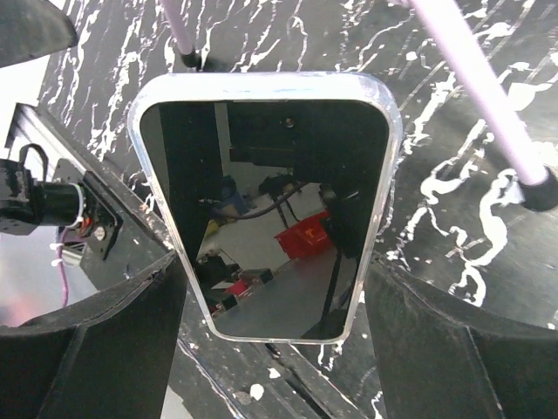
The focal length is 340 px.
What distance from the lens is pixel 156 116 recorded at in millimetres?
90

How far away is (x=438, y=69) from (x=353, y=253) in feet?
0.605

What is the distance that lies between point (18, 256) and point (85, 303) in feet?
2.292

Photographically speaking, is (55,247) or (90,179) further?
(55,247)

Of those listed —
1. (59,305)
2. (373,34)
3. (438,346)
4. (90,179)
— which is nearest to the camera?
(438,346)

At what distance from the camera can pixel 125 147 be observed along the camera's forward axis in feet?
1.487

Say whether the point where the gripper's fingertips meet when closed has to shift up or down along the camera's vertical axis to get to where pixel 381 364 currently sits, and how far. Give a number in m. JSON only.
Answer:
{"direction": "down", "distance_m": 0.033}

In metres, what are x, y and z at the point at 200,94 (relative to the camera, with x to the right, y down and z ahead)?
(-0.020, -0.030, 0.086)

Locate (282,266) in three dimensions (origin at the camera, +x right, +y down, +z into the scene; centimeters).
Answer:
(0.1, 2.4, 15.0)

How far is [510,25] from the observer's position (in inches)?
8.76

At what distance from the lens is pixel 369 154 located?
3.81 inches

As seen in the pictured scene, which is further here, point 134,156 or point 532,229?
point 134,156

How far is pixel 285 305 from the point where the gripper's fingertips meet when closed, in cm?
2.8

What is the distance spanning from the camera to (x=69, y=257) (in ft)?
1.724

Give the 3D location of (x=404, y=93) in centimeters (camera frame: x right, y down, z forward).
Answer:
(9.5, -9.0, 25.8)

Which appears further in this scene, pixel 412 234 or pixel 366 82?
pixel 412 234

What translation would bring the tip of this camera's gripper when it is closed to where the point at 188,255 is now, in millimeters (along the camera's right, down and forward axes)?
(-33, -4, -18)

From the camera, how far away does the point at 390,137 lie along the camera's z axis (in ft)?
0.299

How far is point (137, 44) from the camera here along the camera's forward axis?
449 mm

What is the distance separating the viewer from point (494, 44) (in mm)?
227

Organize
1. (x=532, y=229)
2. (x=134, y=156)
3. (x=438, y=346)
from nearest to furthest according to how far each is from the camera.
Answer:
(x=438, y=346), (x=532, y=229), (x=134, y=156)

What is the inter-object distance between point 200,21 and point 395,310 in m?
0.393

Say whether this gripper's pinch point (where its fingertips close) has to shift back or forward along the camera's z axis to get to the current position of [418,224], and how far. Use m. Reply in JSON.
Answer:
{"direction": "forward", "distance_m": 0.101}

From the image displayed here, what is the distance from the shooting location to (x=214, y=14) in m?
0.372

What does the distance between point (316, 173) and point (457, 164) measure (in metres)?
0.174

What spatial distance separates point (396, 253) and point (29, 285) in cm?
64.4

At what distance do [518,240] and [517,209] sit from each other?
20mm
